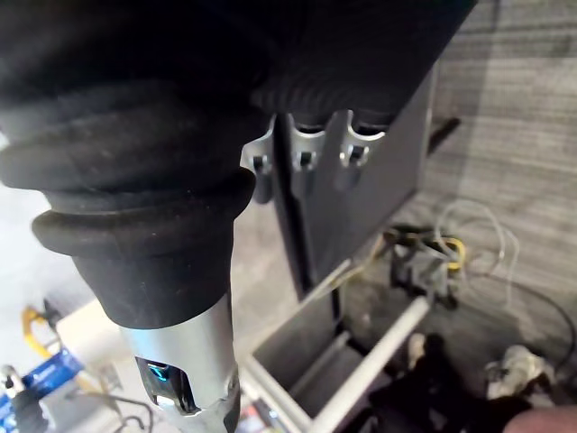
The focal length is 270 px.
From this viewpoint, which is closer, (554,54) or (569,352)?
(554,54)

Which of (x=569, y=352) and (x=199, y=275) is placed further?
(x=569, y=352)

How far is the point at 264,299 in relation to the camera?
0.35 m

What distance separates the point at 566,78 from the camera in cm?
47.5

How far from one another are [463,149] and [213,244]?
2.617ft

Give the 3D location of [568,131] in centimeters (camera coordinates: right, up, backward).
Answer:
(55.6, 18.8, -51.6)

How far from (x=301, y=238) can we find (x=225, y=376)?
0.27 meters

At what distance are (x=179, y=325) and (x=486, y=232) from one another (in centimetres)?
90.7

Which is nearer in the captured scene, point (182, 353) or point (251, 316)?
point (182, 353)

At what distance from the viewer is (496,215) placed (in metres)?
0.71

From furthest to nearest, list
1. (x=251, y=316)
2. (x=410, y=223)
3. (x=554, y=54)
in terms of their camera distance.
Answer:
(x=410, y=223) → (x=554, y=54) → (x=251, y=316)

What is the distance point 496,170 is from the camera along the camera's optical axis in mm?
651

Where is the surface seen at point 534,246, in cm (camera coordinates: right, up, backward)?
(63.8, -4.7, -68.4)

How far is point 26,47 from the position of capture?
3.5cm

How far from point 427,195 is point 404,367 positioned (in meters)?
0.76

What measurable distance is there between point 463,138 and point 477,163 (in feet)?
0.24

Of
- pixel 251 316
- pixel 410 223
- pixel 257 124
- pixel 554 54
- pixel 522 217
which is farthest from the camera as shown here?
pixel 410 223

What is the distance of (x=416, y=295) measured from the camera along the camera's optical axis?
1.06 m

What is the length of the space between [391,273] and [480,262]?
0.33 meters

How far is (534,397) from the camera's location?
0.85 meters

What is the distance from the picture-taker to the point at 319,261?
41.2cm

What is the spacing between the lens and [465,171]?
2.319 feet

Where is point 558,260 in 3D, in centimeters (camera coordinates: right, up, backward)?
(67.6, -7.9, -65.7)
